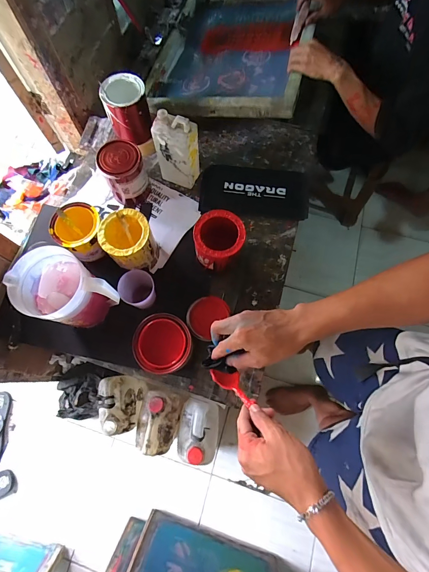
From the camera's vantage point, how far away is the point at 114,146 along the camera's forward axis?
2.345 ft

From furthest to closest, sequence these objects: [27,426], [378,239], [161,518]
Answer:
[378,239]
[27,426]
[161,518]

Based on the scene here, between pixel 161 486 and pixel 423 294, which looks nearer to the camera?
pixel 423 294

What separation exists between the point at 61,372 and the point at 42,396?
16.7 centimetres

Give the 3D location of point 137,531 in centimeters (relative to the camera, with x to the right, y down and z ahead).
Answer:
(-26.8, 83.3, 111.6)

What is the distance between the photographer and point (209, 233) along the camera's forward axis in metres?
0.738

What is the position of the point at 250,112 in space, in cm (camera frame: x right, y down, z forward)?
(9.6, -46.7, 78.3)

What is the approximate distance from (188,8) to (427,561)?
59.95 inches

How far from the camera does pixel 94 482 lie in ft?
4.133

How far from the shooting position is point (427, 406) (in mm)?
342

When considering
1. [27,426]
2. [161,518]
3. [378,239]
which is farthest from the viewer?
[378,239]

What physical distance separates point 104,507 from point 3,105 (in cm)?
223.7

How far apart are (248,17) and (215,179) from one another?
2.111ft

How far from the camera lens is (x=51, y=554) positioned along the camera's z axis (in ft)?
3.682

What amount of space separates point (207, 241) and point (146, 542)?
39.50 inches

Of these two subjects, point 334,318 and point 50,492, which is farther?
point 50,492

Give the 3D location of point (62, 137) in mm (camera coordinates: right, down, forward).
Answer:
(-514, -504, 972)

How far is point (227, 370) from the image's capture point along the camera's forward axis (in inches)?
18.78

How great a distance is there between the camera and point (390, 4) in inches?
36.91

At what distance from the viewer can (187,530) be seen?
115.6 centimetres

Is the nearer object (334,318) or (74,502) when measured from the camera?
(334,318)

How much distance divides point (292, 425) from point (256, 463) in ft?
3.190

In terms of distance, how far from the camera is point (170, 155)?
2.394 feet
